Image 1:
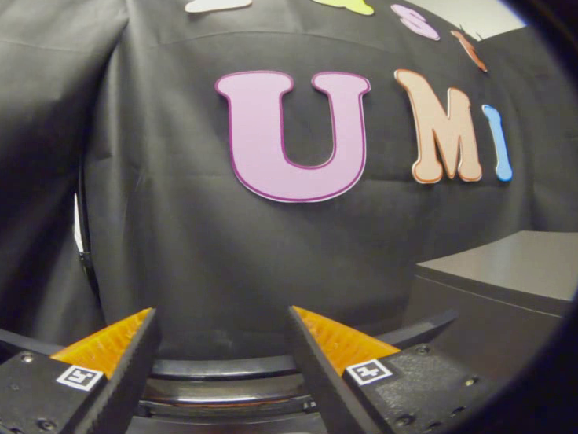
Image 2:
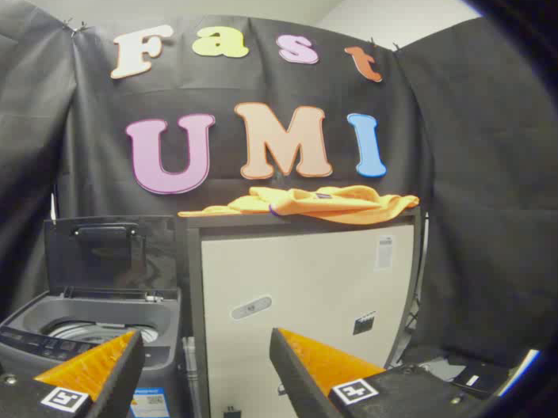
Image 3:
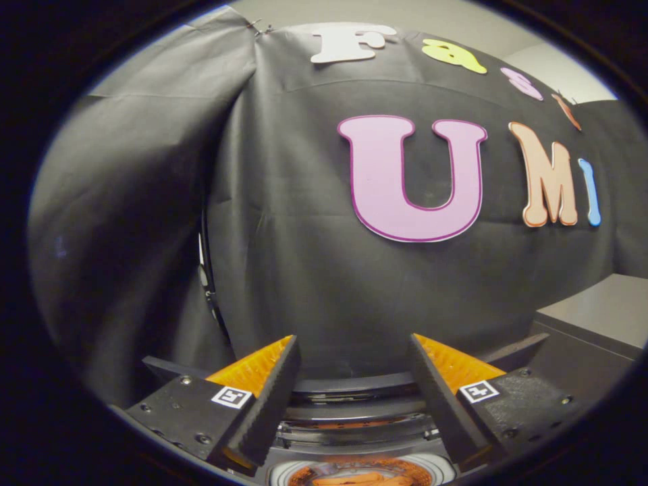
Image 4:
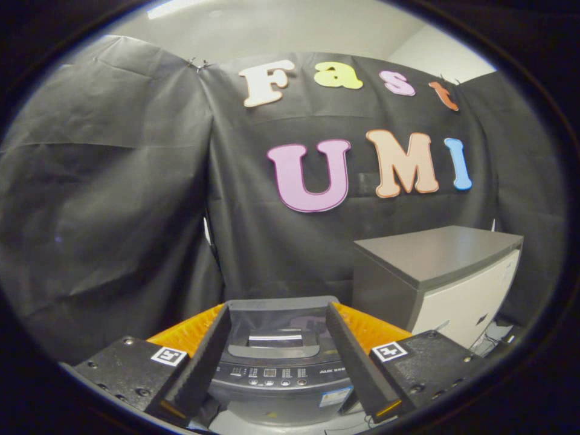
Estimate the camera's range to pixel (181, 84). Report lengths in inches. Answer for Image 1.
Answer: 16.5 inches
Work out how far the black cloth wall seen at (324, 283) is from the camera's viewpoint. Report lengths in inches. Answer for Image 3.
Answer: 16.3 inches
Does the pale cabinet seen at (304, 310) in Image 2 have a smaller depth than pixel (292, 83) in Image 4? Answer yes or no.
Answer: yes
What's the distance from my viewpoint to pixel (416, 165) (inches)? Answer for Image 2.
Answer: 41.2 inches
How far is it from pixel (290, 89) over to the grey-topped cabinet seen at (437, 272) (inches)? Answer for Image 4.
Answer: 34.3 inches
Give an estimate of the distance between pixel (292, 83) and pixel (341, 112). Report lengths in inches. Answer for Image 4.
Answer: 10.5 inches
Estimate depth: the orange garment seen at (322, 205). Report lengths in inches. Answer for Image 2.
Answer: 12.8 inches
